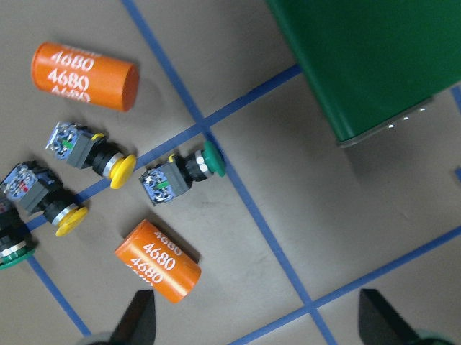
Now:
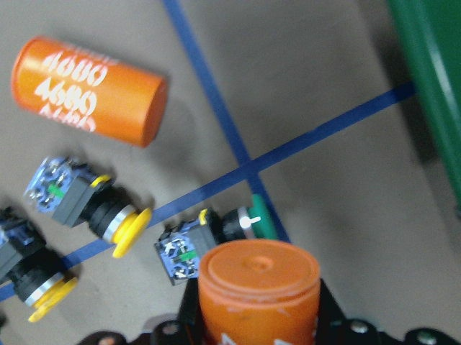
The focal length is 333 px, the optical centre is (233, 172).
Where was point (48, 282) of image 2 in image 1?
[67, 209]
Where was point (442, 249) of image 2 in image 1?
[345, 176]
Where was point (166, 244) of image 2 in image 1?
[147, 178]
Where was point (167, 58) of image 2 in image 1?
[138, 48]
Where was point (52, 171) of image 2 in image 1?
[64, 131]
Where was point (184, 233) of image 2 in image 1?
[158, 169]
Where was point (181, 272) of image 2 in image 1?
[159, 196]
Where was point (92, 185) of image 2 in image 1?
[92, 139]
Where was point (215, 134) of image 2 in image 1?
[176, 100]
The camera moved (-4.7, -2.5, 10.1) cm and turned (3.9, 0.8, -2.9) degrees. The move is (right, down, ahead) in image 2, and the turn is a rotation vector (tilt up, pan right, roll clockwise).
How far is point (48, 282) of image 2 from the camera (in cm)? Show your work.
Match in image 1: (67, 209)
Lens distortion: small
Corrected for the turn = (67, 209) rotated by (-3.9, -0.8, 2.9) degrees = (57, 224)
Shift in y = 224 - 282 = -58 px
Pixels from centre = 224 - 172 = 52 px
Depth = (focal length · move down - pixels from centre · move ahead) / shift = (333 · (-2.5) - 52 · 10.1) / (-58) = (-832.5 - 525.2) / (-58) = -1357.7 / (-58) = 23.4 cm
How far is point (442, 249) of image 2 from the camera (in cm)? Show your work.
Match in image 1: (345, 176)
Lens distortion: small
Corrected for the turn = (345, 176) rotated by (-3.9, -0.8, 2.9) degrees = (339, 204)
Shift in x = 339 - 442 = -103 px
Pixels from centre = 339 - 233 = 106 px
Depth = (focal length · move right - pixels from centre · move ahead) / shift = (333 · (-4.7) - 106 · 10.1) / (-103) = (-1565.1 - 1070.6) / (-103) = -2635.7 / (-103) = 25.6 cm
